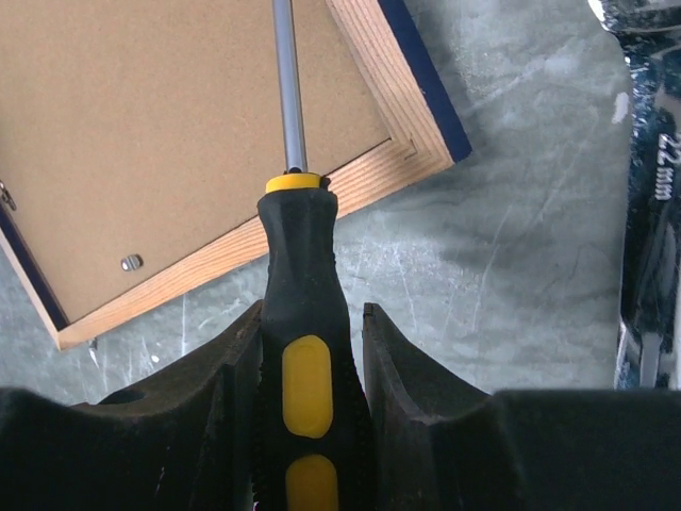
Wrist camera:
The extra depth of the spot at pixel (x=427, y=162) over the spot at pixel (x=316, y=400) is 3.9 cm.
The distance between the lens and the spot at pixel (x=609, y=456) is 3.1 cm.
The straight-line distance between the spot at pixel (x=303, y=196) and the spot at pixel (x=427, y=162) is 4.9 cm.
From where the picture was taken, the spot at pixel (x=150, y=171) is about 22.7 cm away.
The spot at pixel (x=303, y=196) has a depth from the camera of 11.4 cm.
